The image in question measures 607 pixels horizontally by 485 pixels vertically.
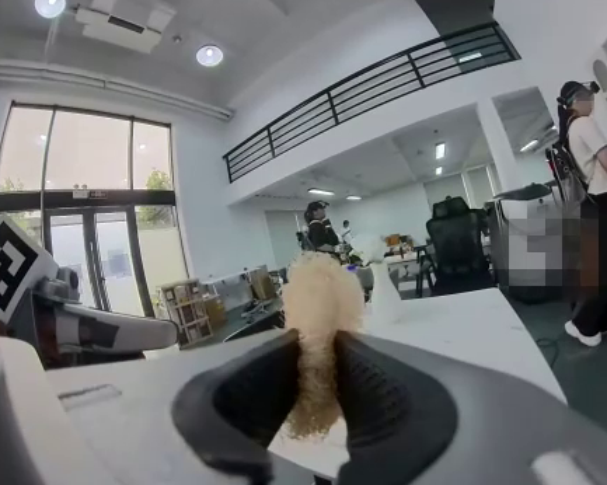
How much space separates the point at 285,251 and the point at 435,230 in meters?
4.543

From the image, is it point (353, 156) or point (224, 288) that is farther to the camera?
point (224, 288)

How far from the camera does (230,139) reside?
489.5 centimetres

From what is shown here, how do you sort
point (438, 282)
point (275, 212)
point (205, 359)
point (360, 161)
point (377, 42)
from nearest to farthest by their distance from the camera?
point (205, 359)
point (438, 282)
point (377, 42)
point (360, 161)
point (275, 212)

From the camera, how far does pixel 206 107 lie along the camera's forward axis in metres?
4.384

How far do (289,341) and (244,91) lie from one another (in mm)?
5863

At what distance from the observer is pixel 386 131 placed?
109.52 inches

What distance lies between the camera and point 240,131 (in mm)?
4664

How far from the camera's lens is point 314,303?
10.2 cm

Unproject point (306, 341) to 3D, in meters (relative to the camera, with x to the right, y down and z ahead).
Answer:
(0.001, 0.049, 0.100)

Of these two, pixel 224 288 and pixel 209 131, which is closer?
pixel 224 288

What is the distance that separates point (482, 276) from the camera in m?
1.449

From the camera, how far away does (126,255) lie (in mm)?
3394

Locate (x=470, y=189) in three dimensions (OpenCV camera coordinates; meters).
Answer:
(4.479, -1.366, 4.601)

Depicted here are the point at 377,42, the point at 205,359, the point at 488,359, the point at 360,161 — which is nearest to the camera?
the point at 205,359

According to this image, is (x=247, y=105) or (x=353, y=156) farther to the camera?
(x=247, y=105)

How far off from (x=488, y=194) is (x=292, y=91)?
5509 mm

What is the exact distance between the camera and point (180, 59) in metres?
3.246

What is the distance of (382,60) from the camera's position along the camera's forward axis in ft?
8.530

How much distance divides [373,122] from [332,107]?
875 millimetres

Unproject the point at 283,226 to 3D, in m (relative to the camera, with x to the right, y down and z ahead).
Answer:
(-0.570, -0.462, 6.085)

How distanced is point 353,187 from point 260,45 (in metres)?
4.169
